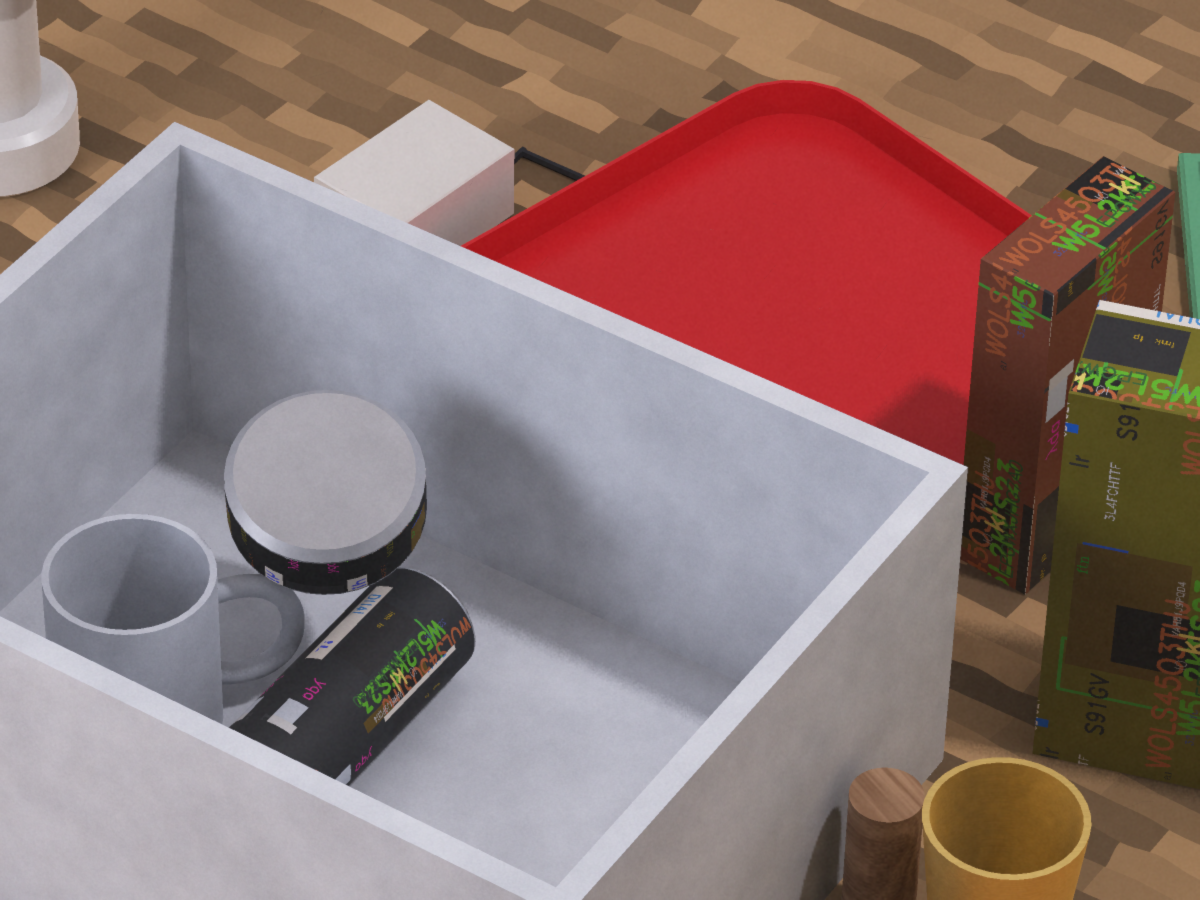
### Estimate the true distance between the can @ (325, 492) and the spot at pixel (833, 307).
0.36 m

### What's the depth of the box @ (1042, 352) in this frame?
2.30 m

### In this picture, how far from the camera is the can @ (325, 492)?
2.27 m

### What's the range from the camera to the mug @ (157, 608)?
2.32 m

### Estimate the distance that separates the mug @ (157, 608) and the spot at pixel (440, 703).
0.13 m

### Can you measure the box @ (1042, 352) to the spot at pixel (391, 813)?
0.40 m

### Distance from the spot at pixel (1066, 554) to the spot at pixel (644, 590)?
0.21 m

